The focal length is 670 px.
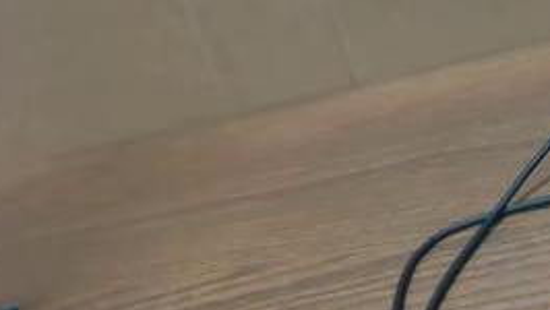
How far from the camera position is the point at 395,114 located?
0.57 m

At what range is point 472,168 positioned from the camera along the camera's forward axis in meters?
0.46

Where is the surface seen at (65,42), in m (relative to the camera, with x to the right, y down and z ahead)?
(-0.220, -0.120, 0.728)

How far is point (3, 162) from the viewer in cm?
84.1

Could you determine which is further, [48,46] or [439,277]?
[48,46]

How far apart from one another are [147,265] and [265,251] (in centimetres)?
10.1

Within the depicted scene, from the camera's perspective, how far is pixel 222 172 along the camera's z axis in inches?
23.91

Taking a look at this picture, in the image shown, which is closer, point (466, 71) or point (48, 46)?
point (466, 71)

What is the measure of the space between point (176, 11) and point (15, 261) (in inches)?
10.74

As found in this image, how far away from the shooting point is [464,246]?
39.0 cm

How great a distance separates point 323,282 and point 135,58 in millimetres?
384

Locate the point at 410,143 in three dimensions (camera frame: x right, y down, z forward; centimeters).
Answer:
(10.7, -0.9, 52.1)

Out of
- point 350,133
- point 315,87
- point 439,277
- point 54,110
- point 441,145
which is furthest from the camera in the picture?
point 54,110

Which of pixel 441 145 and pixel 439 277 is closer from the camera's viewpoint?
pixel 439 277

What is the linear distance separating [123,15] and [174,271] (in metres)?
0.31

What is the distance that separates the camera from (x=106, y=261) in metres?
0.55

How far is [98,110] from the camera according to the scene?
76.2cm

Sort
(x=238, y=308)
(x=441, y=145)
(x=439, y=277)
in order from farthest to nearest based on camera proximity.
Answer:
(x=441, y=145), (x=238, y=308), (x=439, y=277)

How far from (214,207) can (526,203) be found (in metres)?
0.26

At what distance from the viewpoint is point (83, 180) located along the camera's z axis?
72.1 cm

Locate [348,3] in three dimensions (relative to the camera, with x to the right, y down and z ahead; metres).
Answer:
(0.069, -0.142, 0.616)

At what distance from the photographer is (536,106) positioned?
0.49m

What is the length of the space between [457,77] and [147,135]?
35.2 centimetres
